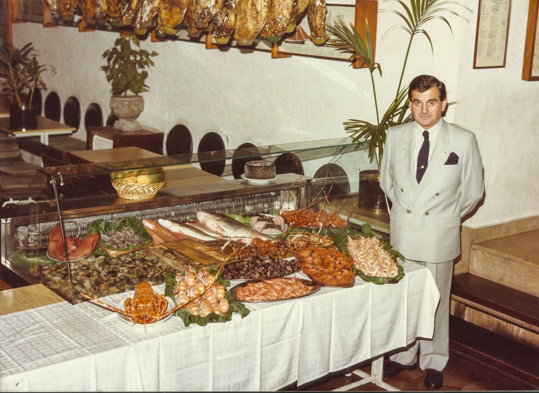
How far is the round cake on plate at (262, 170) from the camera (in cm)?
312.5
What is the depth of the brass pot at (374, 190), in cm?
350.8
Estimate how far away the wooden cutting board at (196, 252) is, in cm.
272.5
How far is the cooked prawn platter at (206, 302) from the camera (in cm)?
234.4
